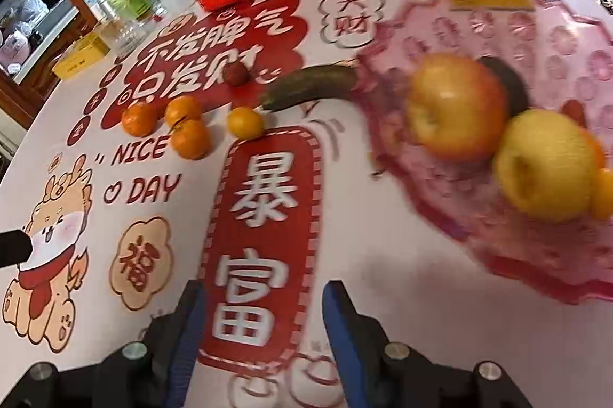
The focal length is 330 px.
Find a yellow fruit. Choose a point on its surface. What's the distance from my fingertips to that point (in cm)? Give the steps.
Where the fingertips would meet: at (266, 293), depth ≈ 12.9 cm
Yellow fruit: at (243, 121), depth ≈ 28.3 cm
Forward = object depth − fingertip depth = 28.3 − 12.9 = 15.4 cm
Right of the fingertips ≈ -1.9 cm
Down from the fingertips ≈ -10.9 cm
Total distance = √(forward² + right² + down²) = √(15.4² + (-1.9)² + (-10.9)²) = 19.0 cm
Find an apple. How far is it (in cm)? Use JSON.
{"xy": [456, 105], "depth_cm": 14.1}
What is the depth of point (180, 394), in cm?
7.5
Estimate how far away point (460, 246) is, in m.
0.186
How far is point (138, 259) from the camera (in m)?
0.287
